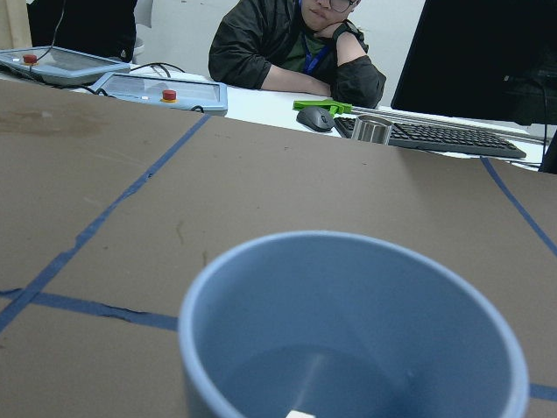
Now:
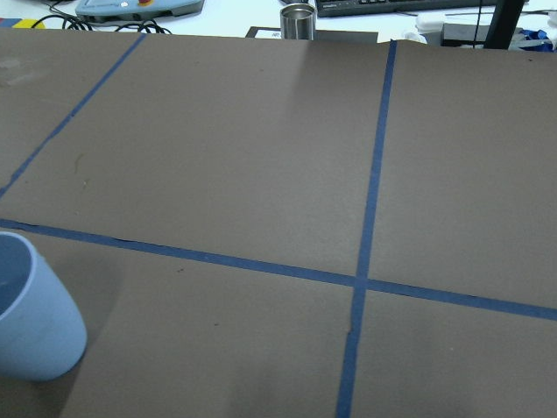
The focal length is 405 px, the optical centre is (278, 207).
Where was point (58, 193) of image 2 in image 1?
[165, 267]
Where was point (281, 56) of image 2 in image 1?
[376, 154]
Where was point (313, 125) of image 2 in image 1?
[464, 220]
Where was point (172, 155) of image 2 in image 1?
hidden
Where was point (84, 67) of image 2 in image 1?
[145, 133]
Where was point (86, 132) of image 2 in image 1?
[178, 197]
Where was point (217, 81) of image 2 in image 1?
[321, 166]
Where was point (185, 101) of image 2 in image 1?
[294, 179]
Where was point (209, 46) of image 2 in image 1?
[290, 135]
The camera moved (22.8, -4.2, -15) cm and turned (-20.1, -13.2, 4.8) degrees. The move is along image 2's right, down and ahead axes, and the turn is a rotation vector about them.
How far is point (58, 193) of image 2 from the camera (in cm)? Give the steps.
Same point in image 1: (165, 267)
Lens distortion: small
With the camera's turn undone = (165, 267) rotated by (20.1, 13.2, -4.8) degrees = (261, 128)
Shift in x = 261 - 58 = 203 px
Pixels from centre = 261 - 278 = -17 px
Depth = (focal length × move right - pixels from centre × move ahead) / shift = (405 × 22.8 - (-17) × (-15)) / 203 = (9234 - 255) / 203 = 8979 / 203 = 44.2 cm
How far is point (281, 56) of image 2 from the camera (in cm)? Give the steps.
Same point in image 1: (376, 154)
Lens distortion: small
With the camera's turn undone = (376, 154) rotated by (20.1, 13.2, -4.8) degrees = (491, -33)
Shift in x = 491 - 281 = 210 px
Pixels from centre = 491 - 278 = 213 px
Depth = (focal length × move right - pixels from centre × move ahead) / shift = (405 × 22.8 - 213 × (-15)) / 210 = (9234 - (-3195)) / 210 = 12429 / 210 = 59.2 cm
